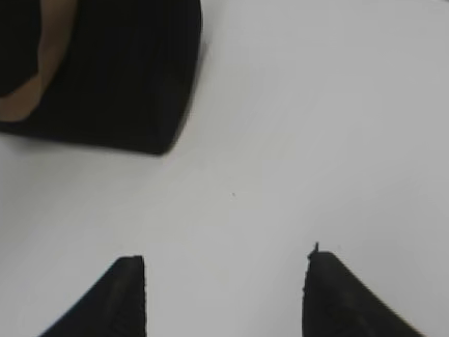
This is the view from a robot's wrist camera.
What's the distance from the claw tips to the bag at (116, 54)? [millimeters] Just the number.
324

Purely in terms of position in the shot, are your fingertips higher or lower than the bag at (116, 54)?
lower

